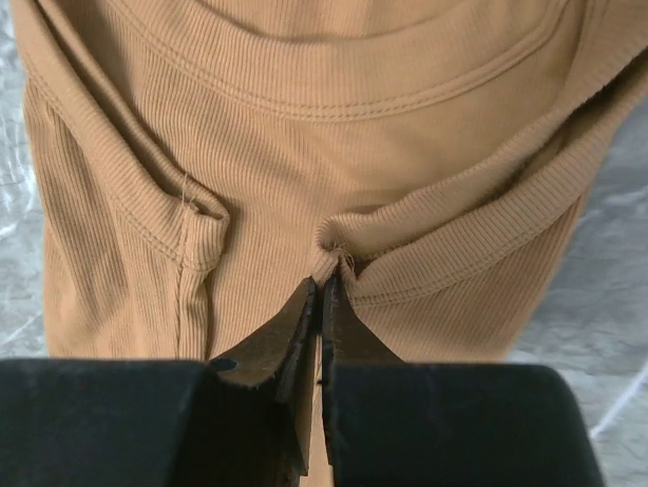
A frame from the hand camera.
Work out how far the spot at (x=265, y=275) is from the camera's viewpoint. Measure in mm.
169 mm
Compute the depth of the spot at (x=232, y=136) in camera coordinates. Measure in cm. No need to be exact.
15 cm
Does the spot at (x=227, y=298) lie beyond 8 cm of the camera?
yep
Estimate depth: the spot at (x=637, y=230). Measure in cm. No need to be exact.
13 cm
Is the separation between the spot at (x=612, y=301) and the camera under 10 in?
yep
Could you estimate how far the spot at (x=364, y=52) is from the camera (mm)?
127 mm
